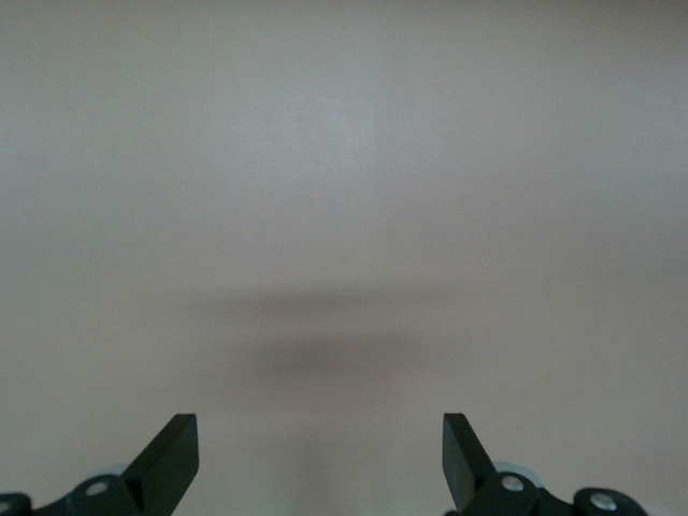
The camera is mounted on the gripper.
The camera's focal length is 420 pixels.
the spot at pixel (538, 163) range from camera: 59 cm
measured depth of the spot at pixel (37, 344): 60 cm
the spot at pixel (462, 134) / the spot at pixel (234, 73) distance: 32 cm
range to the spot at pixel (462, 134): 58 cm
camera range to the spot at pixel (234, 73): 56 cm
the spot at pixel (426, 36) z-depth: 56 cm
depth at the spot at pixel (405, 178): 59 cm
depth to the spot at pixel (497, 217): 60 cm
